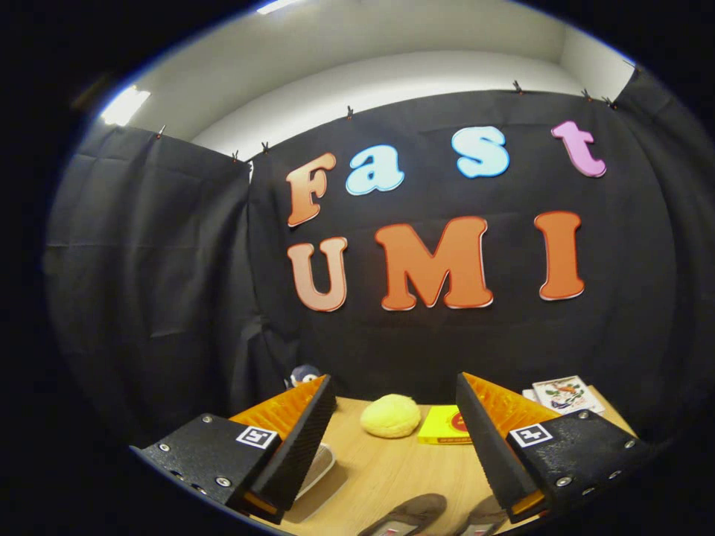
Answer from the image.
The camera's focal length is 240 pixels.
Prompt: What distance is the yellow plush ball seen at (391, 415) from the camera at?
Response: 0.503 metres

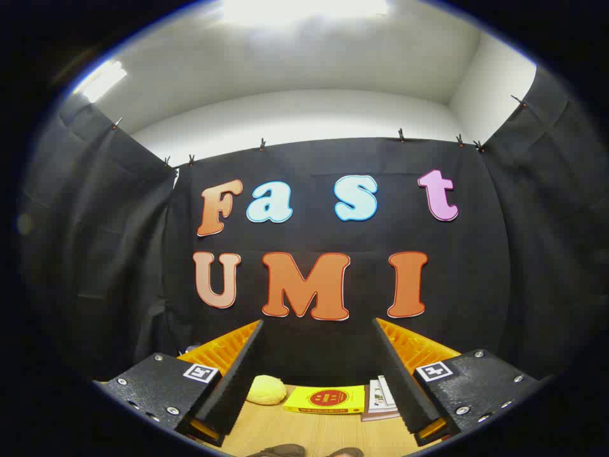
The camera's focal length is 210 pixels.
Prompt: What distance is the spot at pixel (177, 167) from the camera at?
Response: 1.243 metres

